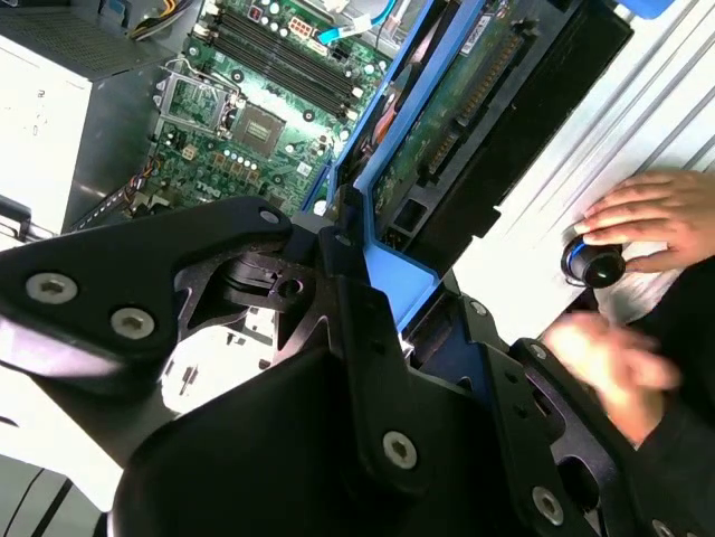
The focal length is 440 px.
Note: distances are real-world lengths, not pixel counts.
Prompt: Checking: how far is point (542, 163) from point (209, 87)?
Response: 34.6 centimetres

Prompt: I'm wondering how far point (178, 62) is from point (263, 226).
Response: 37.3 centimetres

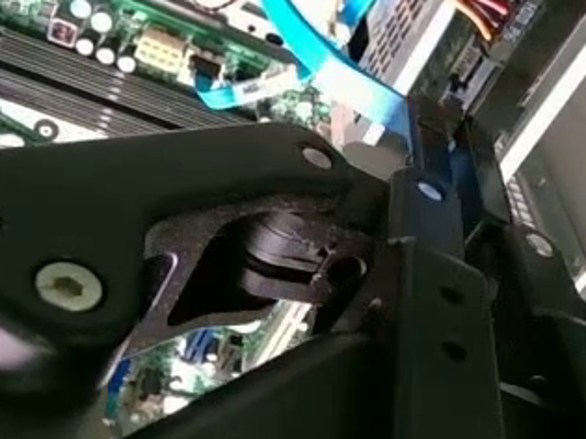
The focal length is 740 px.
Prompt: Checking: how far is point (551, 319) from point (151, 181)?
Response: 5.8 centimetres

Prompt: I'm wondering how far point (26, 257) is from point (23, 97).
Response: 29.8 centimetres

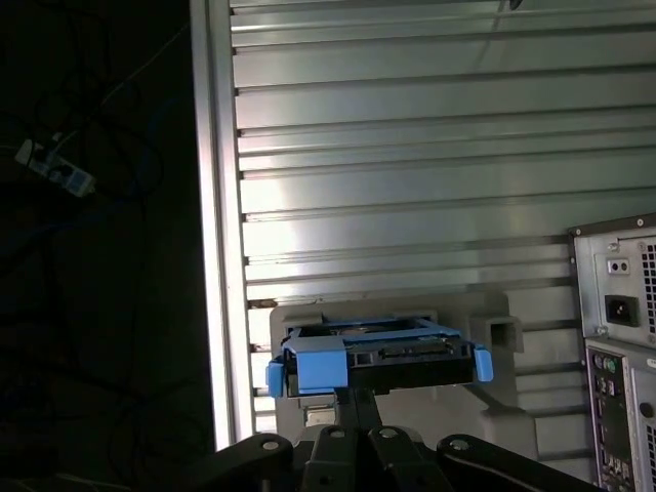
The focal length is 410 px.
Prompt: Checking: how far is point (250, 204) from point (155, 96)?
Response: 103.1 centimetres

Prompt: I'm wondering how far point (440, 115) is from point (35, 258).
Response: 124.0 centimetres

